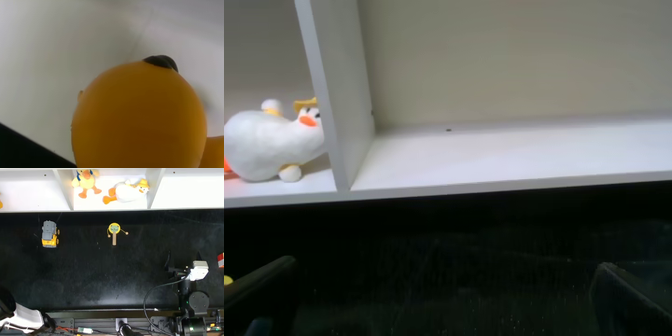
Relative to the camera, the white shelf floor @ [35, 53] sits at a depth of 228 mm.
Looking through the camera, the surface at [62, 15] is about 240 mm away.
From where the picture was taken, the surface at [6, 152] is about 205 mm away.
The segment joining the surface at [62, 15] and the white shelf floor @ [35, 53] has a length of 44 mm.
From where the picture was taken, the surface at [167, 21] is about 218 mm away.
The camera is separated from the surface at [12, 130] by 210 mm.
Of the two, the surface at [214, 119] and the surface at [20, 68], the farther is the surface at [20, 68].
